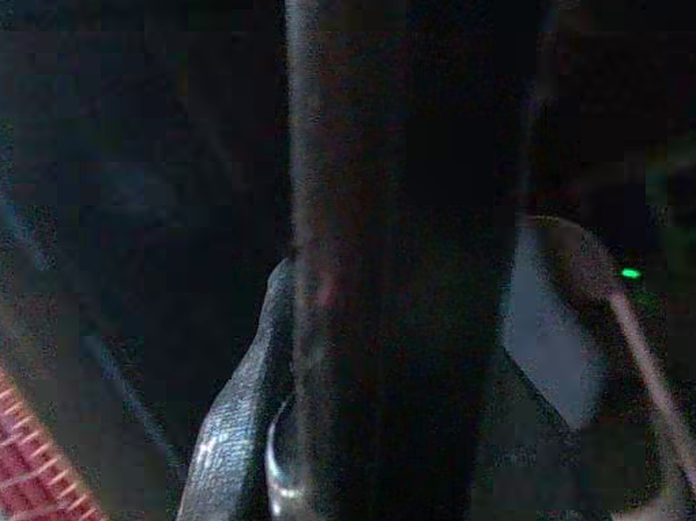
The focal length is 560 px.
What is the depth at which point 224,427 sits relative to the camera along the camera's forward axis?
0.065m

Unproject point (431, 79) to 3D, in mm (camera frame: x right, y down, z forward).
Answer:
(8, -17, 54)

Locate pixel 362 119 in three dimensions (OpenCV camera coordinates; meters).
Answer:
(0.001, -0.014, 0.055)

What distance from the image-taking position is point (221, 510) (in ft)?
0.188

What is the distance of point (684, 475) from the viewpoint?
2.346 feet

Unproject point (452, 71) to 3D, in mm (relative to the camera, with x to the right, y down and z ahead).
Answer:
(10, -18, 54)

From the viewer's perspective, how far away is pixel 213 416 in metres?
0.066

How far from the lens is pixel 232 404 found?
67 millimetres

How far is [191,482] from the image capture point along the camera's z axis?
0.198 ft

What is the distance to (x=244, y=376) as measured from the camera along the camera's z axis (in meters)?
0.071

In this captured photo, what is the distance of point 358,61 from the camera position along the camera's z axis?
55 mm

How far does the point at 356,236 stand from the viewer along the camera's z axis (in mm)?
58
